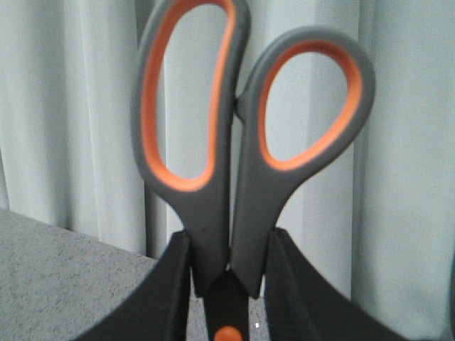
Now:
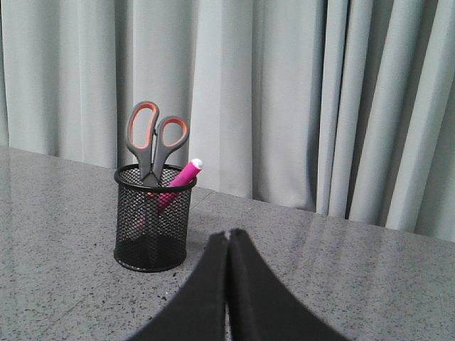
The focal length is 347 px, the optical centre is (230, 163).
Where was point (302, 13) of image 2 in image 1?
out of view
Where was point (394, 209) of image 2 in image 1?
out of view
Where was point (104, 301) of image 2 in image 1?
out of view
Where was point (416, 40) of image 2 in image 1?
out of view
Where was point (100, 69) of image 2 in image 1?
[118, 122]
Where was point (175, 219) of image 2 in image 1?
out of view
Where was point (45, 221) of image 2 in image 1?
out of view
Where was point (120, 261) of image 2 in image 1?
out of view
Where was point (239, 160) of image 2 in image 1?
[331, 267]
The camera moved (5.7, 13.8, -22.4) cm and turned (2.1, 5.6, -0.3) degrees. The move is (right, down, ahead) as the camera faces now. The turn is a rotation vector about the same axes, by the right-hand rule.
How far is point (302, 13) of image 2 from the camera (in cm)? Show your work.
Match in image 1: out of view, so can't triangulate
Depth by eye ≈ 56.0 cm
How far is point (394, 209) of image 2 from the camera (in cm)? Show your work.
Match in image 1: out of view, so can't triangulate
Depth by eye ≈ 57.6 cm
